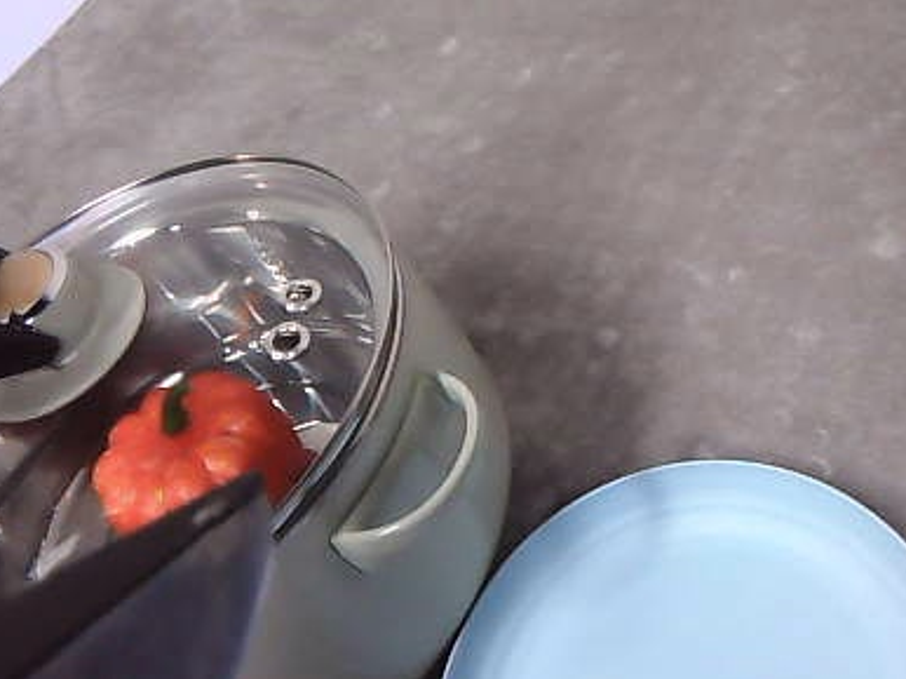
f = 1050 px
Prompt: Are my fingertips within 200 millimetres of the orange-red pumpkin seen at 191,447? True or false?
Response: false

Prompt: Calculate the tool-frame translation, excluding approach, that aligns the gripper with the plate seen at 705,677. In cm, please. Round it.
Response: To center the plate seen at 705,677 on the tool axis, the gripper moves 4 centimetres right and 21 centimetres down.

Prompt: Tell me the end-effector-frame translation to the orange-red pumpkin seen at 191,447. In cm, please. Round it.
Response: It's 16 centimetres left, 14 centimetres down and 26 centimetres forward in the gripper's frame.

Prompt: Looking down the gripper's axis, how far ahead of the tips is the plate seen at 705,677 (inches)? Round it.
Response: Roughly 8 inches ahead of the tips.

